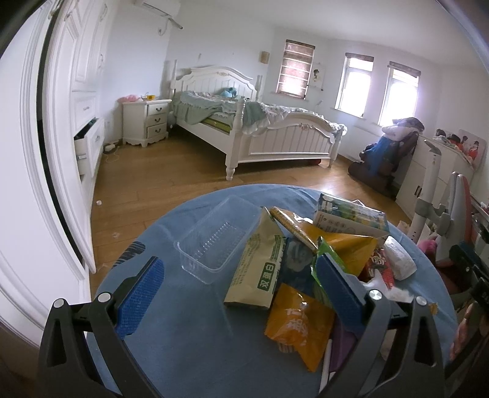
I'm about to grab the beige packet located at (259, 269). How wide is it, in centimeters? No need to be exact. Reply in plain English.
The beige packet located at (259, 269) is roughly 4 centimeters across.

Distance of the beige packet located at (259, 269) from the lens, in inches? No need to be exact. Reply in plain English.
Measured from the camera, the beige packet located at (259, 269) is 7 inches away.

